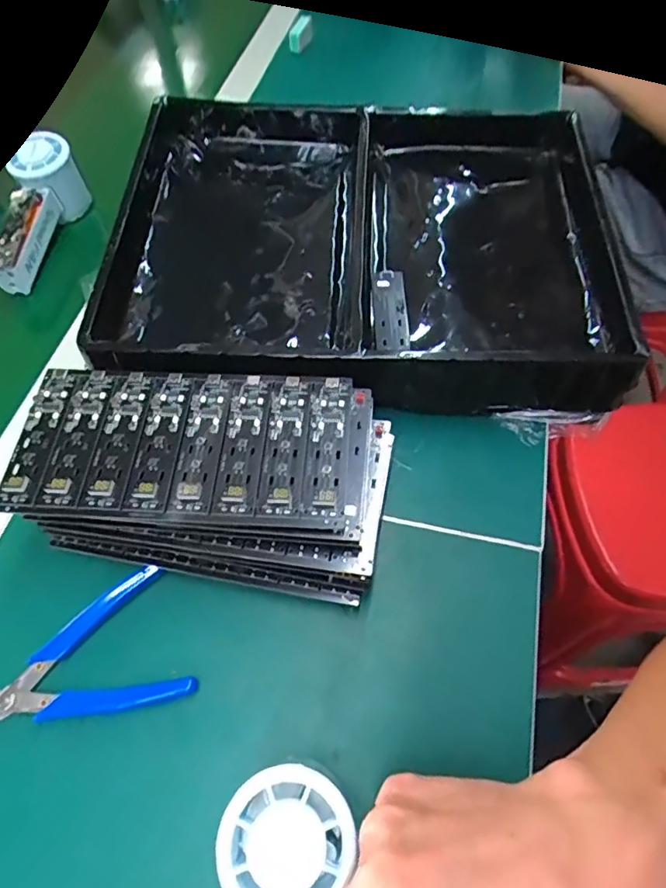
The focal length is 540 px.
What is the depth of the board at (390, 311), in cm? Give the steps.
Opposite edges: (386, 270), (392, 352)
Actual size: about 6.0 cm
Apparent size = sqrt((392 - 386)^2 + (352 - 270)^2) = 82 px
Depth = focal length * actual size / apparent size = 540 * 6.0 / 82 = 39.5 cm
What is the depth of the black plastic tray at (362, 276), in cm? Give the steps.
Opposite edges: (80, 324), (647, 346)
Actual size: about 46.8 cm
Apparent size = sqrt((647 - 80)^2 + (346 - 324)^2) = 567 px
Depth = focal length * actual size / apparent size = 540 * 46.8 / 567 = 44.6 cm
